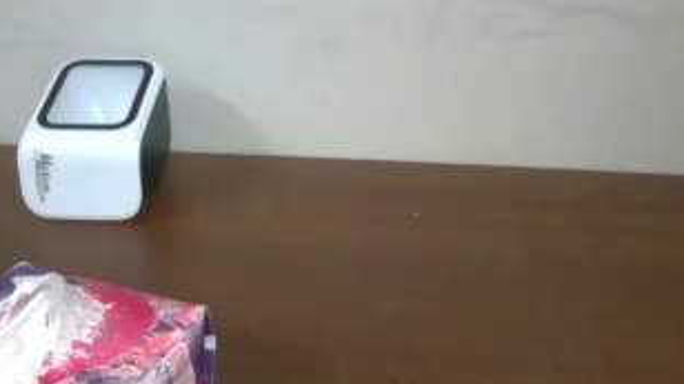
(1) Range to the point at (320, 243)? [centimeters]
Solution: 50.2 centimeters
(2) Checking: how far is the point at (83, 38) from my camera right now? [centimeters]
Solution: 62.6 centimeters
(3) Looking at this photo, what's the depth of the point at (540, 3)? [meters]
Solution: 0.573 meters
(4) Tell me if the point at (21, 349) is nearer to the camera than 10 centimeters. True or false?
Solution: false
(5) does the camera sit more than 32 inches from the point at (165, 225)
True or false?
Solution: false
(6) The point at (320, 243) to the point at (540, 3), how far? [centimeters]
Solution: 26.0 centimeters
